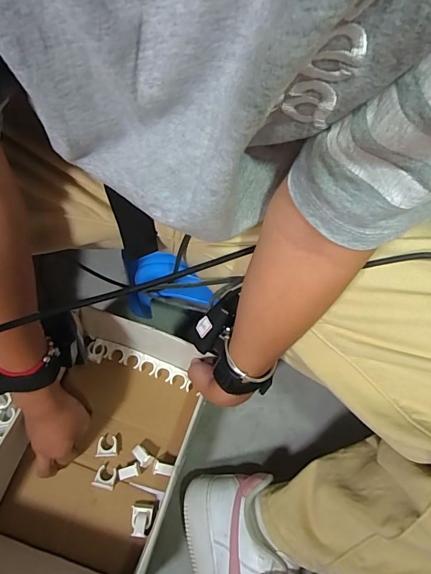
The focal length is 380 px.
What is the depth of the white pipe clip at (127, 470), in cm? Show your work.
Edge pixels: (118, 474), (139, 468)
Physical span ≈ 3.1 cm
Span in the image = √((139 − 118)² + (474 − 468)²) = 22 px
Depth = focal length × physical span ÷ span in the image = 380 × 3.1 ÷ 22 = 53.5 cm
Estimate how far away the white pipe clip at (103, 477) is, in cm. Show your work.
Edge pixels: (106, 465), (99, 488)
Physical span ≈ 3.3 cm
Span in the image = √((106 − 99)² + (488 − 465)²) = 24 px
Depth = focal length × physical span ÷ span in the image = 380 × 3.3 ÷ 24 = 52.2 cm
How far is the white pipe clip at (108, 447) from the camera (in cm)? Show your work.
Edge pixels: (106, 434), (106, 457)
Physical span ≈ 3.3 cm
Span in the image = 457 − 434 = 23 px
Depth = focal length × physical span ÷ span in the image = 380 × 3.3 ÷ 23 = 54.5 cm
